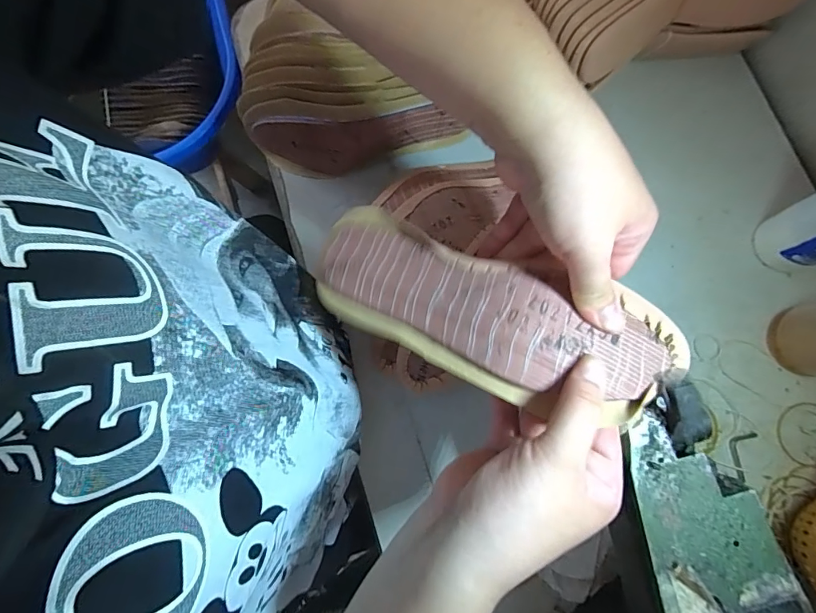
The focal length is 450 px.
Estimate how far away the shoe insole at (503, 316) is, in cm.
27.7
